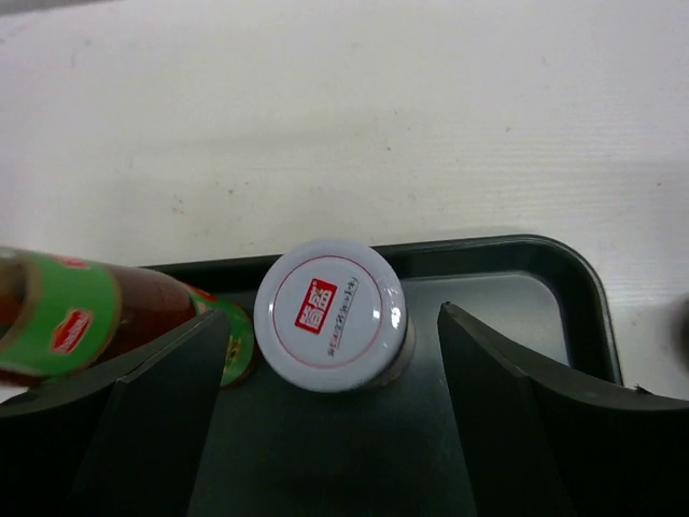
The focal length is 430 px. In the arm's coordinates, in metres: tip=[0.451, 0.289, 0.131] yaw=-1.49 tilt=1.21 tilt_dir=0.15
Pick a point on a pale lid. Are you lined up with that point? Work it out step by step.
Pale lid: pixel (328, 309)
Spot straight below the gripper: (341, 324)
Gap right in the picture ≈ -0.004 m
Gap up in the picture ≈ 0.006 m
Picture right, in the arm's axes = (cos(yaw), sin(yaw)) = (cos(-1.49), sin(-1.49)) = (0.081, -0.997)
Picture up, in the arm's axes = (-sin(yaw), cos(yaw)) = (0.997, 0.081)
Move = gap right · picture right + gap up · picture up = -0.004 · (0.081, -0.997) + 0.006 · (0.997, 0.081) = (0.006, 0.004) m
New position = tip + move = (0.451, 0.289) + (0.006, 0.004) = (0.457, 0.293) m
Length of the move = √(0.006² + 0.004²) = 0.007 m
Lined up (within 0.02 m)? 0.007 < 0.02, so yes
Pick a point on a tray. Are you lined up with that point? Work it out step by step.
Tray: pixel (291, 451)
Spot straight below the gripper: (341, 324)
Gap right in the picture ≈ -0.052 m
Gap up in the picture ≈ -0.054 m
Picture right, in the arm's axes = (cos(yaw), sin(yaw)) = (cos(-1.49), sin(-1.49)) = (0.081, -0.997)
Picture up, in the arm's axes = (-sin(yaw), cos(yaw)) = (0.997, 0.081)
Move = gap right · picture right + gap up · picture up = -0.052 · (0.081, -0.997) + (-0.054) · (0.997, 0.081) = (-0.058, 0.047) m
New position = tip + move = (0.451, 0.289) + (-0.058, 0.047) = (0.393, 0.336) m
Length of the move = √((-0.058)² + 0.047²) = 0.075 m
Lined up (within 0.02 m)? 0.075 ≥ 0.02, so no
